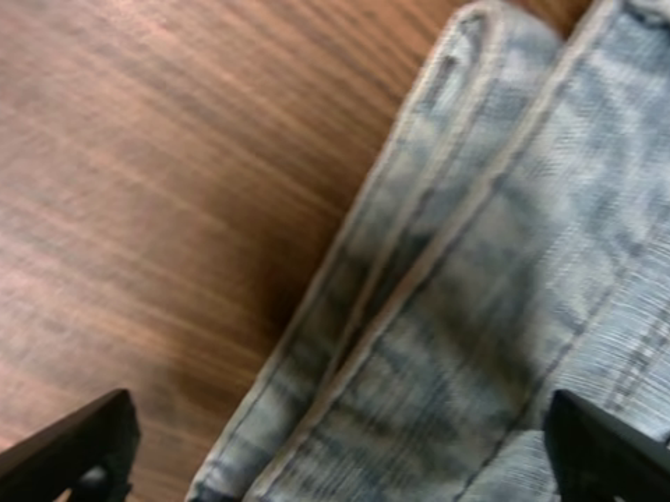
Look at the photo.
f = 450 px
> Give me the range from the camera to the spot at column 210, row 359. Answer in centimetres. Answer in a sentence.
From the viewpoint of this photo, the spot at column 210, row 359 is 11.3 cm away.
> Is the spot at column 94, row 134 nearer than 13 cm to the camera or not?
Yep.
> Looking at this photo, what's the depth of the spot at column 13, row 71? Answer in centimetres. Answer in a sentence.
In this image, the depth of the spot at column 13, row 71 is roughly 8.9 cm.
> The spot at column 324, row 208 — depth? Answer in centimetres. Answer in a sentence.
The camera sees the spot at column 324, row 208 at a depth of 10.7 cm.
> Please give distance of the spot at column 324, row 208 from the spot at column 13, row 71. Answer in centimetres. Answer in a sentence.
The straight-line distance between the spot at column 324, row 208 and the spot at column 13, row 71 is 6.8 cm.
